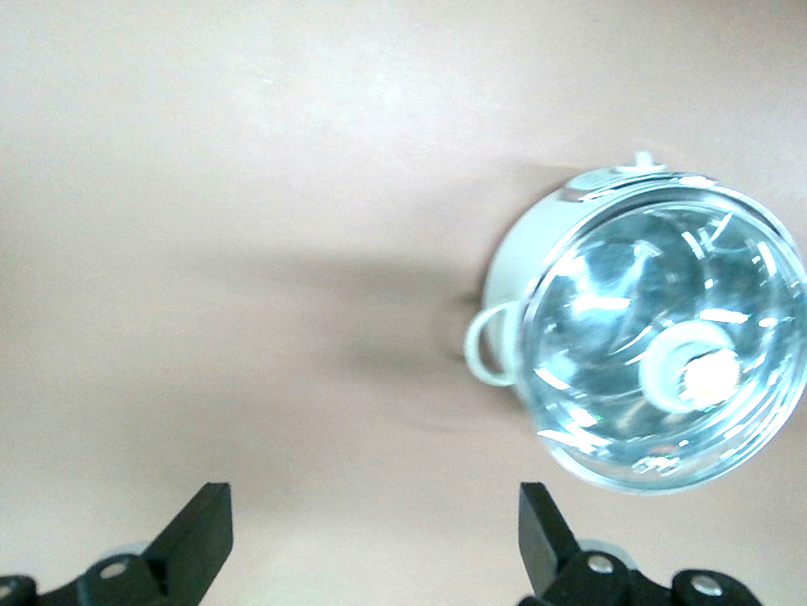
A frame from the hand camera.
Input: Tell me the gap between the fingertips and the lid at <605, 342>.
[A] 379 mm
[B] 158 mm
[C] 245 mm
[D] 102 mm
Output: A
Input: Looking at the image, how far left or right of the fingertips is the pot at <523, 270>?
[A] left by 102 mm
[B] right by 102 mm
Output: B
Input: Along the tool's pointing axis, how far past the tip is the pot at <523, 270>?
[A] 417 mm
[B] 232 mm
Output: B
